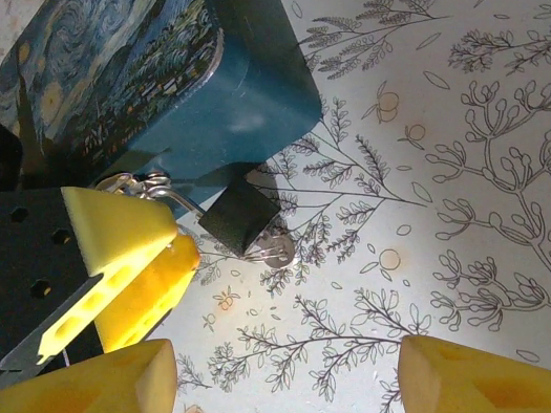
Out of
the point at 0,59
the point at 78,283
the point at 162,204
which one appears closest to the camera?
the point at 78,283

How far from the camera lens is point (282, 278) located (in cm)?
20.4

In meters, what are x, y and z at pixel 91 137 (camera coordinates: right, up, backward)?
(-0.082, 0.031, -0.183)

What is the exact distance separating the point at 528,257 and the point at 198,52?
138 mm

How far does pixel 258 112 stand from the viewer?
0.173 m

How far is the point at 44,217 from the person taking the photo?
0.137 metres

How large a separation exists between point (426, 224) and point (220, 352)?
12.9 cm

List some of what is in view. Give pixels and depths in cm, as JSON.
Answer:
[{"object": "silvery shackle", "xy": [183, 200], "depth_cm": 20.5}, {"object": "key", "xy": [276, 255], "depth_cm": 20.8}]

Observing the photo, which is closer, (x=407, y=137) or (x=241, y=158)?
(x=407, y=137)

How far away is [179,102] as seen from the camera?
0.491ft

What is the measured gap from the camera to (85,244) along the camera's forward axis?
13.3cm

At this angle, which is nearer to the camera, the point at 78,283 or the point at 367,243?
the point at 78,283

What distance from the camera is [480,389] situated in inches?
2.74

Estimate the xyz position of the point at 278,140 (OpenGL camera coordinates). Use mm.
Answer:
(2, 32, -203)

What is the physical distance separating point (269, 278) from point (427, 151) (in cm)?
9.8

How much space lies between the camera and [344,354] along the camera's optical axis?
0.179 m

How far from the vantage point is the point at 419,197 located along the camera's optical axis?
168 millimetres

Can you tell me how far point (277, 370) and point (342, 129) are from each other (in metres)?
0.120
